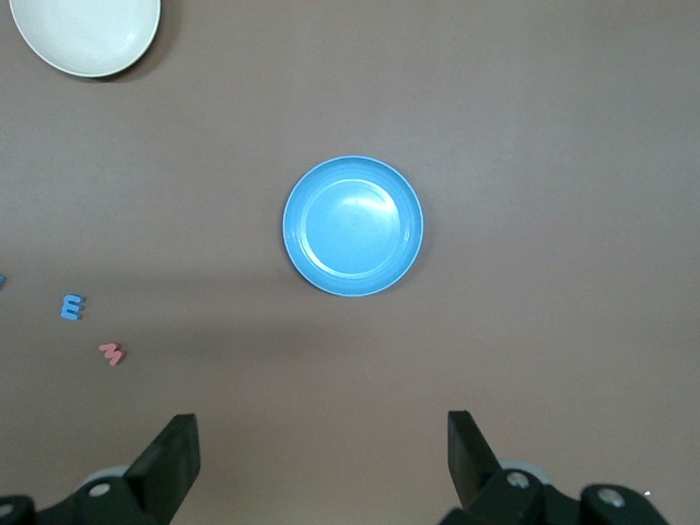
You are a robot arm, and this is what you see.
For a two-finger grasp, how wide is the blue plate at [353, 216] in millimetres? 196
The blue plate at [353, 216] is how far from the camera in millimetres? 611
